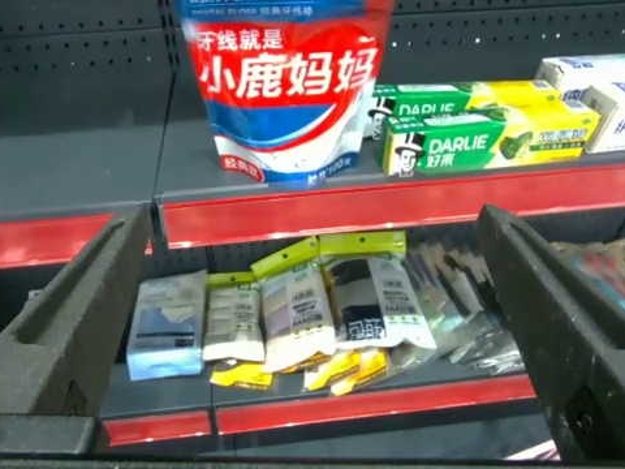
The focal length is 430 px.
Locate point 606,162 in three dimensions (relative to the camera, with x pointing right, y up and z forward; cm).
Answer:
(27.6, 6.8, 41.6)

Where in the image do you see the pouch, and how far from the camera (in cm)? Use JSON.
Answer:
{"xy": [285, 85], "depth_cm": 32.4}

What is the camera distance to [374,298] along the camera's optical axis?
0.801m

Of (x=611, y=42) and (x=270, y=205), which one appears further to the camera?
(x=611, y=42)

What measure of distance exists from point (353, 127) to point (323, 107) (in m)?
0.039

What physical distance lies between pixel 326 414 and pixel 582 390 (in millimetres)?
874

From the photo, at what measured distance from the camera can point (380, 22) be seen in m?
0.311

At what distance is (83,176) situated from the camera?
395 mm

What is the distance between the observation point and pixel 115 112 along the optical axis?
18.90 inches

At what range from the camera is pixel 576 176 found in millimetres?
415

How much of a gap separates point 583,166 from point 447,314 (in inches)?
17.63

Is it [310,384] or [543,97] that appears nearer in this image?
[543,97]

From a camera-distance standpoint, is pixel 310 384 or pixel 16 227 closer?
pixel 16 227

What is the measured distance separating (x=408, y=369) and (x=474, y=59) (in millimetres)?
616

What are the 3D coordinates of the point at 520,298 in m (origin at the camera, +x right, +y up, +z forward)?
(0.051, -0.016, 0.108)

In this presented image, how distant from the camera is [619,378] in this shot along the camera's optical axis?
74mm

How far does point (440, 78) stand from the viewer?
0.565m

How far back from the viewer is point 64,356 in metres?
0.073
